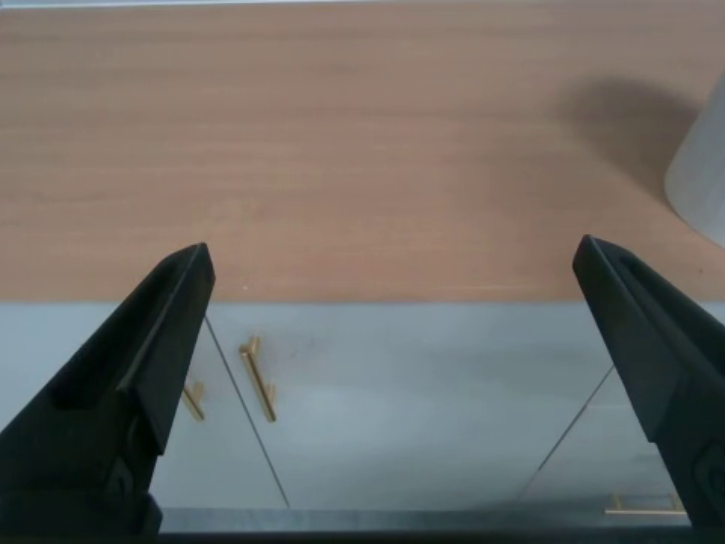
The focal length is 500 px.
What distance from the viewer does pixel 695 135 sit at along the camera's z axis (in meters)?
0.445

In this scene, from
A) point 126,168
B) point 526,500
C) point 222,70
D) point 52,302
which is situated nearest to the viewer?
point 52,302

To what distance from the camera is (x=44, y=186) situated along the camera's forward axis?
0.486 meters

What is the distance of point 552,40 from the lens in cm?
69.7

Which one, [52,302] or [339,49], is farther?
[339,49]

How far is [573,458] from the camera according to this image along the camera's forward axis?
2.585ft

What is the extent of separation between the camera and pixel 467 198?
475mm

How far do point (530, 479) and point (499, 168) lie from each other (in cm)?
65.4

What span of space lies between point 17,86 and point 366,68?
0.435m

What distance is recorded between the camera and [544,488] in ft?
3.073

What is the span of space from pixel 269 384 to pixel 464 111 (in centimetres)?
38.7

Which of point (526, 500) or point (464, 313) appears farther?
point (526, 500)

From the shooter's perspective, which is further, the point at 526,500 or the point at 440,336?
the point at 526,500

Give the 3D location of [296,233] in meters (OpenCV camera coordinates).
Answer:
(-0.058, -0.034, 0.442)

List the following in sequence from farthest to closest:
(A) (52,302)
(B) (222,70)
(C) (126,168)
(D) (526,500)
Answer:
(D) (526,500)
(B) (222,70)
(C) (126,168)
(A) (52,302)

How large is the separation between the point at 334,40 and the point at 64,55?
0.365 meters

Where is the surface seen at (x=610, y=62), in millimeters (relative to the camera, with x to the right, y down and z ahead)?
(330, -278, 654)

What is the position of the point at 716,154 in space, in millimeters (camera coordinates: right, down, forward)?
(297, -98, 411)

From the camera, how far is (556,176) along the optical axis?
498 mm

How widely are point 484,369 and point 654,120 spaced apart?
1.138ft

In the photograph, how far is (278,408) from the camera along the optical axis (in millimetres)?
626

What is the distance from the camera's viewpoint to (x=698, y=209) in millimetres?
438

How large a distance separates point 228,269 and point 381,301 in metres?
0.130
